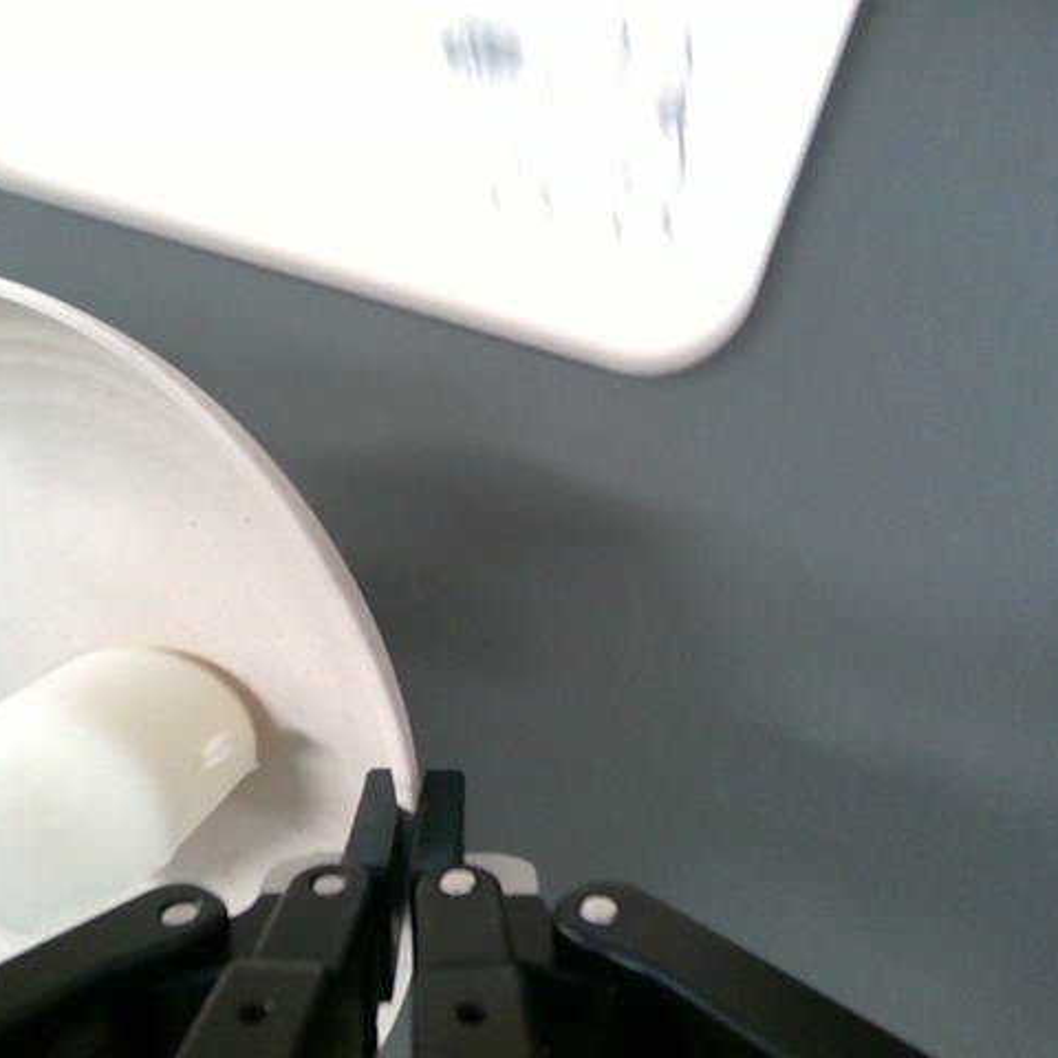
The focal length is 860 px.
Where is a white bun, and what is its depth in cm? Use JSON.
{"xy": [73, 794], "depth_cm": 16.0}
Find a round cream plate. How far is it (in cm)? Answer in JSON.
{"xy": [7, 508], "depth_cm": 17.4}
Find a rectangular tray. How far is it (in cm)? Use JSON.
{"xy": [382, 157], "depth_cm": 28.2}
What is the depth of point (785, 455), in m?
0.276
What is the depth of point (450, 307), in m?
0.290
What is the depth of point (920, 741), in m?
0.289
